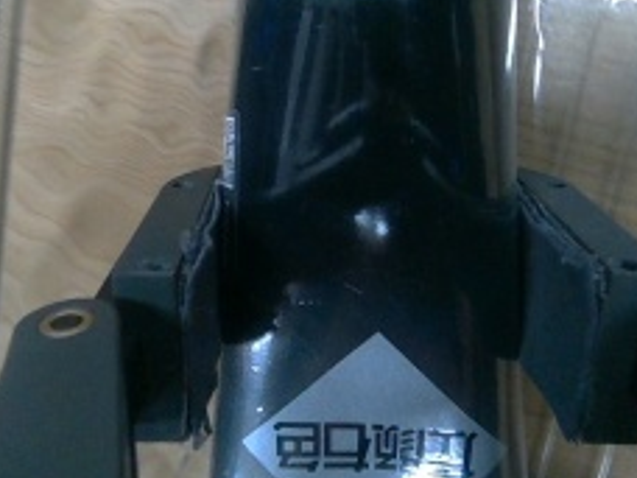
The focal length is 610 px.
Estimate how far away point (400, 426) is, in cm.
7.9
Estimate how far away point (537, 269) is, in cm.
8.2
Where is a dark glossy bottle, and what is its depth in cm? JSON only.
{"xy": [370, 303], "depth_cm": 7.9}
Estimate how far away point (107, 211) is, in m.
0.164
